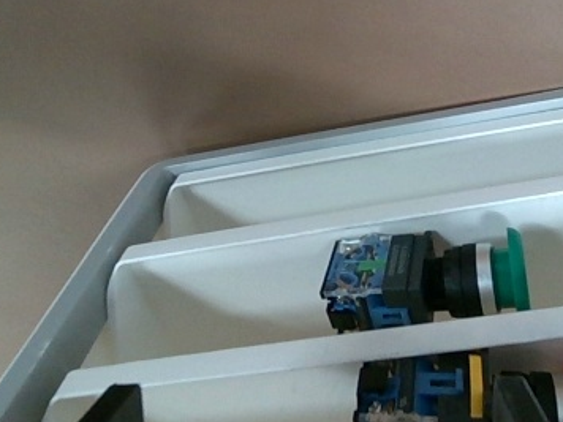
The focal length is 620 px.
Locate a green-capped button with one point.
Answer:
[435,277]

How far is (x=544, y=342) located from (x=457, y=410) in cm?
3.4

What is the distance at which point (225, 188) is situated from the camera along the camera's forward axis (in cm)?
33.1

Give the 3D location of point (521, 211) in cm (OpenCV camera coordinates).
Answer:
(9.6, 0.0, 23.7)

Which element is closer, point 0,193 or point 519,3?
point 519,3

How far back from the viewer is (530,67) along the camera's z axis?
290 millimetres

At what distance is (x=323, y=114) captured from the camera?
327mm

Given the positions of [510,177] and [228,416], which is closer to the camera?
[228,416]

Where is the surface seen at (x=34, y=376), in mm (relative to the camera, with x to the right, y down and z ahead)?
(-86, 58, 232)

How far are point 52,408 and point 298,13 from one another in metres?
0.198

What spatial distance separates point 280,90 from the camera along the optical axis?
1.061 feet

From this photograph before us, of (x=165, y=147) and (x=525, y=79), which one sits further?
(x=165, y=147)

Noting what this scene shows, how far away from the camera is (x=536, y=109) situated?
0.292 meters

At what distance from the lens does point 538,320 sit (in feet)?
0.619

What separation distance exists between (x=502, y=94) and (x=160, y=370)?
0.208m

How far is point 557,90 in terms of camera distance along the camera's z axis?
29.3cm

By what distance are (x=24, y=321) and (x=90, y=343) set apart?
0.236 m

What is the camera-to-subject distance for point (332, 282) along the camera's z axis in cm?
24.8
